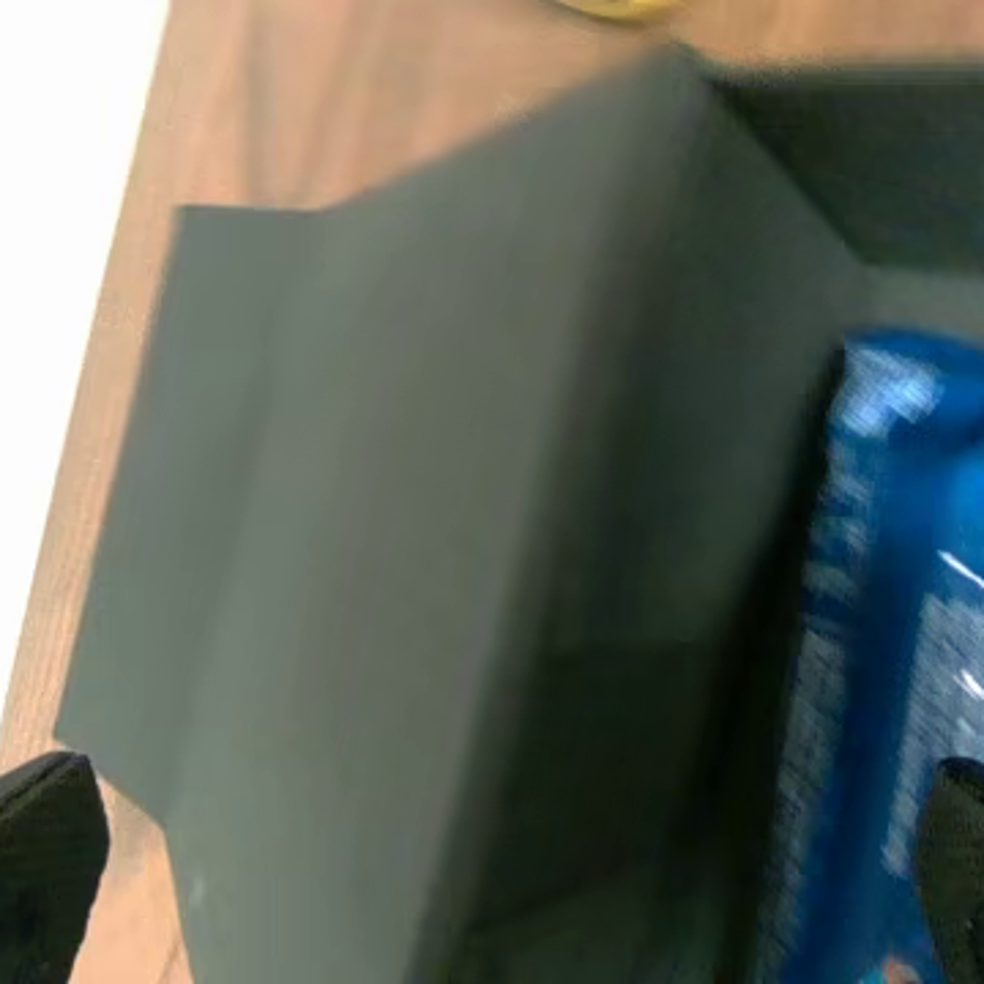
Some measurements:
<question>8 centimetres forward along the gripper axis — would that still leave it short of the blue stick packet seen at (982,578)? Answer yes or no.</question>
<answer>no</answer>
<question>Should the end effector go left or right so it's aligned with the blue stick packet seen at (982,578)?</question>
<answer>right</answer>
